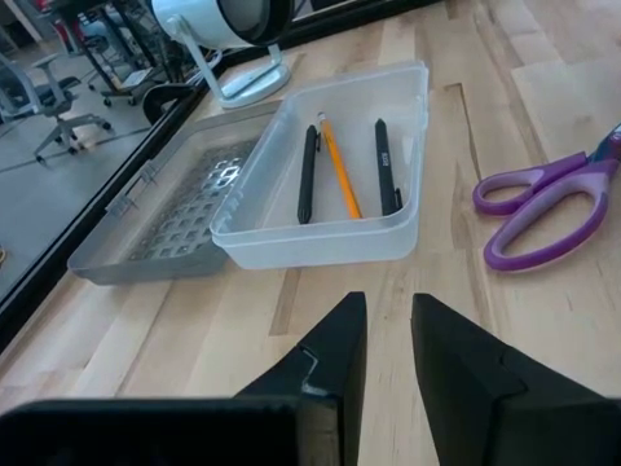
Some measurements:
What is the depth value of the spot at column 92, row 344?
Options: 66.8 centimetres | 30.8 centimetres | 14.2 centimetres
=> 30.8 centimetres
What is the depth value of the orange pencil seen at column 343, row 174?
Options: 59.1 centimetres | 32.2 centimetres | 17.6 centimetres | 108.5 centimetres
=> 32.2 centimetres
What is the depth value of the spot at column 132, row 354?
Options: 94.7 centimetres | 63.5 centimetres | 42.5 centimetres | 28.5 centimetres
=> 28.5 centimetres
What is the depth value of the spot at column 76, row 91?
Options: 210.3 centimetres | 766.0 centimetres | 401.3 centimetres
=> 401.3 centimetres
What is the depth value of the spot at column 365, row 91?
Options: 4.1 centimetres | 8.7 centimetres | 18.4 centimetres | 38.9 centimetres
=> 38.9 centimetres
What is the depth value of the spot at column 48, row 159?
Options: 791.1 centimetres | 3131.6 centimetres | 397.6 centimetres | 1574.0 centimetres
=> 397.6 centimetres
